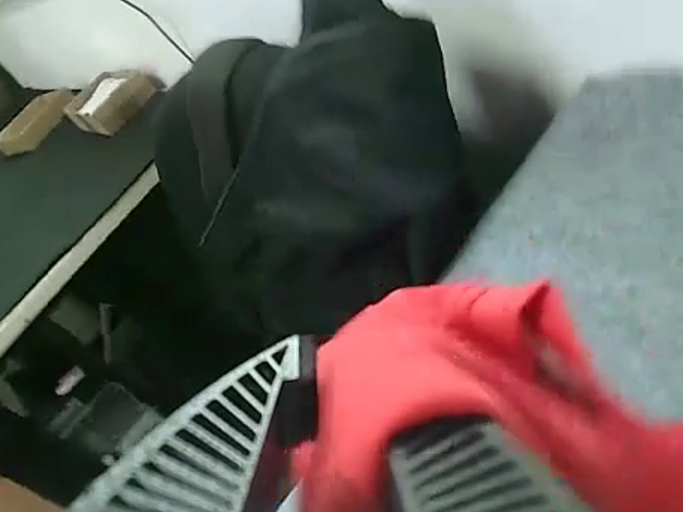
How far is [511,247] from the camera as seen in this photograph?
1.518 feet

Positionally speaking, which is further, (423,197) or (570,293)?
(423,197)

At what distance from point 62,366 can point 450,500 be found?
1361 millimetres

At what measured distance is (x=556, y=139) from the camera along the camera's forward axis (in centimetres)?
51.1

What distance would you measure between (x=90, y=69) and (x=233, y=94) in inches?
28.99

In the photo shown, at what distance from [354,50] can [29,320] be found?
2.037ft

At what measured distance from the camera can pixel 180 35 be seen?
2.991ft

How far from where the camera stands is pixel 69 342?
1.31 m

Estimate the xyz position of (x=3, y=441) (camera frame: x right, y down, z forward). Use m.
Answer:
(-0.581, 0.319, 1.189)

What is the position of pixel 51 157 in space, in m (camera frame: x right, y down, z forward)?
(-0.529, -0.180, 1.245)

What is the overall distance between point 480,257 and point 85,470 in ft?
3.76

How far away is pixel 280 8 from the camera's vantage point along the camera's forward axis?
2.349 feet

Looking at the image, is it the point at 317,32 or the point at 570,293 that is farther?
the point at 317,32

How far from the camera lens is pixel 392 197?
468 millimetres

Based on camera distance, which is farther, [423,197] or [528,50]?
[528,50]

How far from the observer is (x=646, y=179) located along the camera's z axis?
43.7cm

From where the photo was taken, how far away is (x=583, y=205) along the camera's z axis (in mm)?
452
